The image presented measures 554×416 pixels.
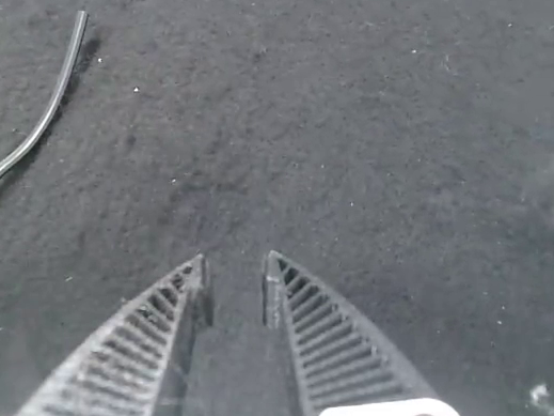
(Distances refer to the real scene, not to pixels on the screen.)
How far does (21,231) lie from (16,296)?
2.5 centimetres

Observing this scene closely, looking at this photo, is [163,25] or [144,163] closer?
[144,163]

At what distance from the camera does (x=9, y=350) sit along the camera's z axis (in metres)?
0.17

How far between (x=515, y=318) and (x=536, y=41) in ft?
0.39

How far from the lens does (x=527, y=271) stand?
181 mm

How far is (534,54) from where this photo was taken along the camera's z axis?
0.694 ft

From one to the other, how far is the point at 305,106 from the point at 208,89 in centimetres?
4.1

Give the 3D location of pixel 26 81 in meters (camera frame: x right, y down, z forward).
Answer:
(-0.106, -0.053, 0.201)

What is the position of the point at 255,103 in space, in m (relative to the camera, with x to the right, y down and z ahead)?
(-0.009, -0.043, 0.200)

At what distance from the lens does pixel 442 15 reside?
21.7 centimetres

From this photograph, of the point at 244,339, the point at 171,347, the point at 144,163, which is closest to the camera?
the point at 171,347

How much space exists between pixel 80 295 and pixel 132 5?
12.9cm

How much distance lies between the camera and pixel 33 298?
0.17 metres

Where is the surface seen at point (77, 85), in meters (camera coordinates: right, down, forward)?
(-0.084, -0.052, 0.201)

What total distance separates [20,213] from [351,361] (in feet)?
0.48

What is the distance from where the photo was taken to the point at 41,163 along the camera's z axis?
7.44 inches

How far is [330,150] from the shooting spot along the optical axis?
0.20 metres

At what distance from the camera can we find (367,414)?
0.08 meters

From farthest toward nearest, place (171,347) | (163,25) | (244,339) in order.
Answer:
(163,25) → (244,339) → (171,347)

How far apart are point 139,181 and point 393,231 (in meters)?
0.10

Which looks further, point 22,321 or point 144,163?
point 144,163

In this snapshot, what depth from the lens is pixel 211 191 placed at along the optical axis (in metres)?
0.19

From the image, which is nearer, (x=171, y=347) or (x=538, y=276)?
(x=171, y=347)
